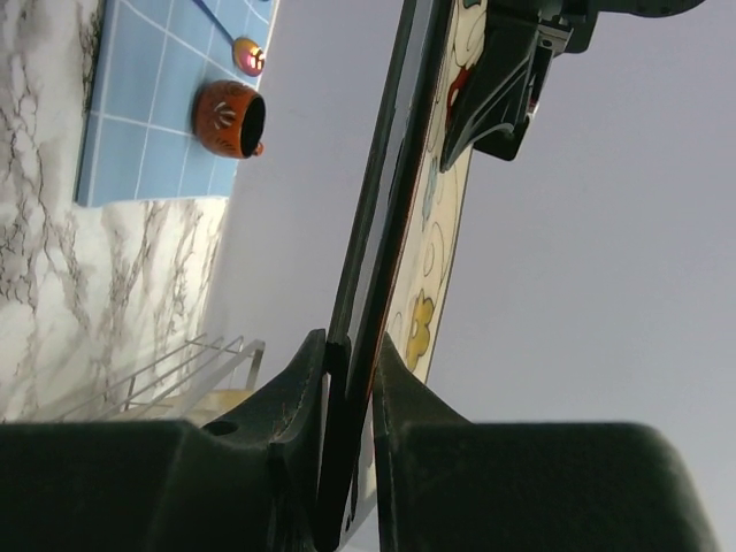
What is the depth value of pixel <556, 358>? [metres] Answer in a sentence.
The camera is separated from pixel <556, 358> by 0.670 m.
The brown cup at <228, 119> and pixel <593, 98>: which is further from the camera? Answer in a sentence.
As for the brown cup at <228, 119> and pixel <593, 98>, the farther away is pixel <593, 98>.
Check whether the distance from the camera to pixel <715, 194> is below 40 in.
Yes
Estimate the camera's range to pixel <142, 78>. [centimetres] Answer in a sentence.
Pixel <142, 78> has a depth from the camera of 37.8 cm.
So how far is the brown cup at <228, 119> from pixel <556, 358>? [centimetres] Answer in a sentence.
The vector from the brown cup at <228, 119> to pixel <556, 358> has a length of 54.9 cm.
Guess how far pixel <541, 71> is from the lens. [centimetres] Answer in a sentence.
From where the picture was taken, pixel <541, 71> is about 28.3 cm away.
